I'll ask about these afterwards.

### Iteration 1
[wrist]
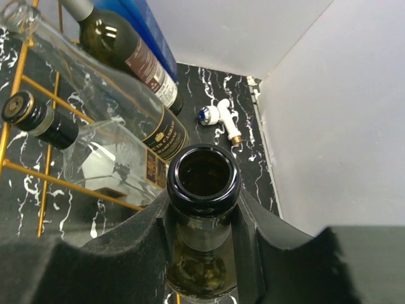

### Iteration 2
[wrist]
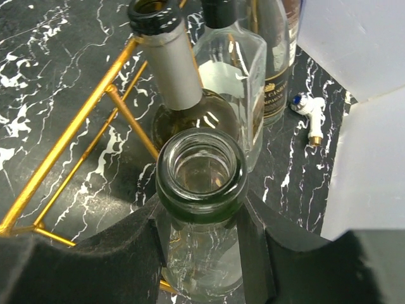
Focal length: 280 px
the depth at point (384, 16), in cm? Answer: 48.4cm.
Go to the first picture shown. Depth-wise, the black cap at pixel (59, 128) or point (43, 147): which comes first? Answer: The black cap at pixel (59, 128).
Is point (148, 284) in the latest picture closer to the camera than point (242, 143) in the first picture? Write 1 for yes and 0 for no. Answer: 1
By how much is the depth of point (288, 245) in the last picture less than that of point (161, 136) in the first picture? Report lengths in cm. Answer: 32.2cm.
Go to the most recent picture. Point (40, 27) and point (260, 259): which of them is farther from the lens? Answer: Point (40, 27).
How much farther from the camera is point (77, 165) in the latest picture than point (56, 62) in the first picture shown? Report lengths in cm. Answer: 4.5cm.
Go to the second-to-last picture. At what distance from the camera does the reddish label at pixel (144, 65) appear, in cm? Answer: 39.4cm.
